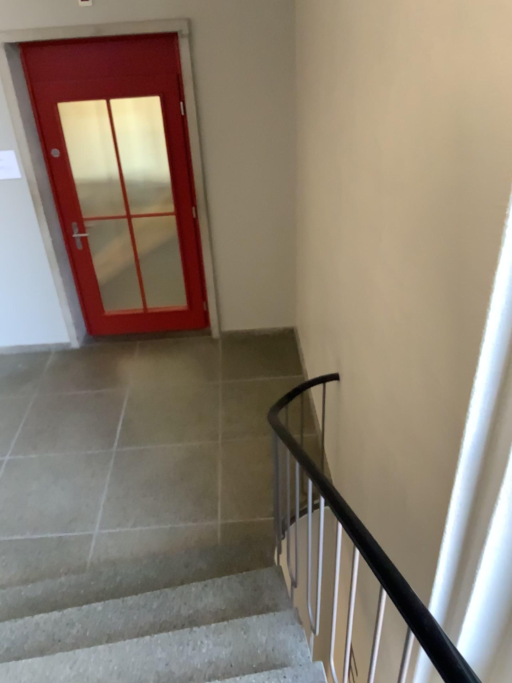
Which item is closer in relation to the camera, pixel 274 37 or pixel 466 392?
pixel 466 392

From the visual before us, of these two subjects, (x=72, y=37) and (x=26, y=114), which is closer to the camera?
(x=72, y=37)

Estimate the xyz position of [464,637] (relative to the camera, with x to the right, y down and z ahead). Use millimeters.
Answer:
(613, 889, 1678)

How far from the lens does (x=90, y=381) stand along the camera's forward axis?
458cm

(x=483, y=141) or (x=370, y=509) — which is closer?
(x=483, y=141)

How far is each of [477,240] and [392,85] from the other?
758mm

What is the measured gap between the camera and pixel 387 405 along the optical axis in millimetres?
2070

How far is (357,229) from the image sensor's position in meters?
2.36

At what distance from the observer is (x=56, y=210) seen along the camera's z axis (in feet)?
14.7

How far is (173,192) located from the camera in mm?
4547

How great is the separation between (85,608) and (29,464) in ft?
4.53

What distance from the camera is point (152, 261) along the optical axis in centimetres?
482

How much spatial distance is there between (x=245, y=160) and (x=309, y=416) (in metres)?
2.13

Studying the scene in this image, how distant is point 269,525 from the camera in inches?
127

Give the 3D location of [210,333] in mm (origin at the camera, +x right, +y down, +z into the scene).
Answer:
(-385, -5, 4992)

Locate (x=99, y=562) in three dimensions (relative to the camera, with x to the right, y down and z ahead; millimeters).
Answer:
(-846, 1239, 3100)

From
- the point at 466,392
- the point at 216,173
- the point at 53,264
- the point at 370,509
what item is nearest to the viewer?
the point at 466,392

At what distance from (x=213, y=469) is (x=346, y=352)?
4.72 feet

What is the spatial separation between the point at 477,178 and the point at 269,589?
7.18 feet

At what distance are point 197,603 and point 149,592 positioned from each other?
30 centimetres

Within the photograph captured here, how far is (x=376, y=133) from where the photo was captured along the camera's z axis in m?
1.94

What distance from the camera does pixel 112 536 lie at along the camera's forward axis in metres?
3.30

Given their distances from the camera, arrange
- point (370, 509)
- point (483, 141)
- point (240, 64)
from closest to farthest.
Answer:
point (483, 141) < point (370, 509) < point (240, 64)
